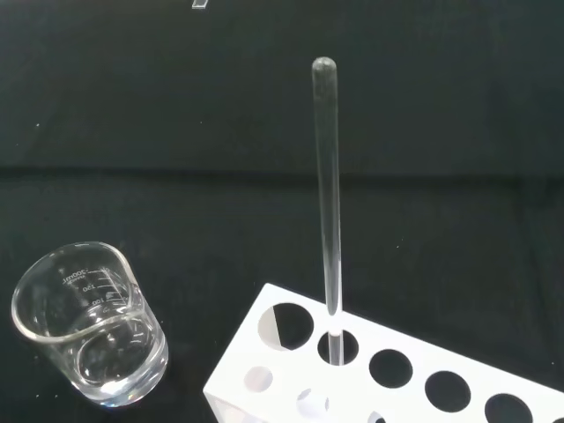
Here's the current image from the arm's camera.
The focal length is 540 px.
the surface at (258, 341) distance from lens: 28.6 centimetres.
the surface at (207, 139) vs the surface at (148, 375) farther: The surface at (207, 139).
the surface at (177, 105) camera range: 57.2 centimetres.
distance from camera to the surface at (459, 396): 26.3 centimetres.
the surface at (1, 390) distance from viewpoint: 37.5 centimetres.
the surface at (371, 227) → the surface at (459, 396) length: 19.5 centimetres.
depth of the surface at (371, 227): 44.2 centimetres.
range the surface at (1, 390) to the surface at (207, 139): 27.8 centimetres.
